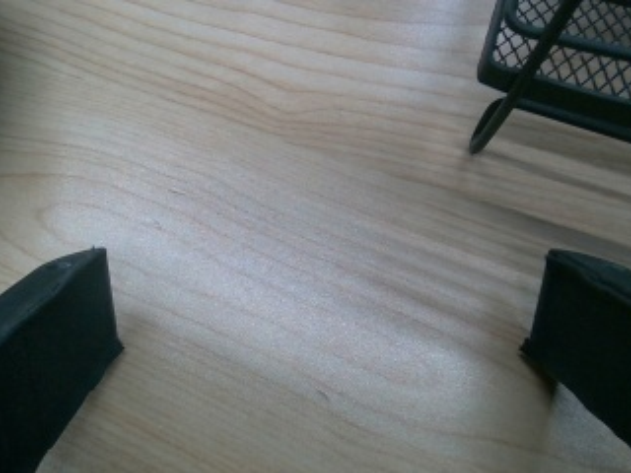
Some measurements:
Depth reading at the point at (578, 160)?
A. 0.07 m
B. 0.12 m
B
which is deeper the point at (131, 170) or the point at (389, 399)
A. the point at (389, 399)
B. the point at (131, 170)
B
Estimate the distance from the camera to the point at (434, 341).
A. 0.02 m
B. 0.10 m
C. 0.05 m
B
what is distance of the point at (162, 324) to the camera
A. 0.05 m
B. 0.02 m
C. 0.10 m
C
